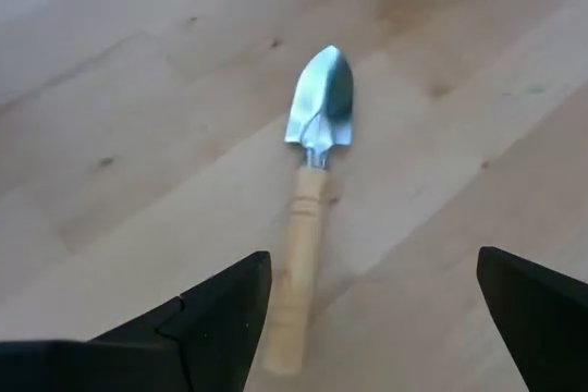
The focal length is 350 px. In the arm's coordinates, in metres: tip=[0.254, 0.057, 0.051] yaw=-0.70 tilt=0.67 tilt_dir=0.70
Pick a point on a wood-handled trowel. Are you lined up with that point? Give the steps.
Wood-handled trowel: at (309, 185)
Going straight down, the gripper lands at: (344, 279)
Gap right in the image ≈ -0.017 m
Gap up in the image ≈ 0.047 m
Image right, in the arm's axes = (cos(yaw), sin(yaw)) = (cos(-0.70), sin(-0.70)) = (0.765, -0.644)
Image up, in the arm's axes = (-sin(yaw), cos(yaw)) = (0.644, 0.765)
Move = gap right × image right + gap up × image up = -0.017 × (0.765, -0.644) + 0.047 × (0.644, 0.765) = (0.017, 0.047) m
Target = tip + move = (0.254, 0.057) + (0.017, 0.047) = (0.271, 0.104) m
Distance to move = √(0.017² + 0.047²) = 0.050 m
Lined up (within 0.02 m)? 0.050 ≥ 0.02, so no
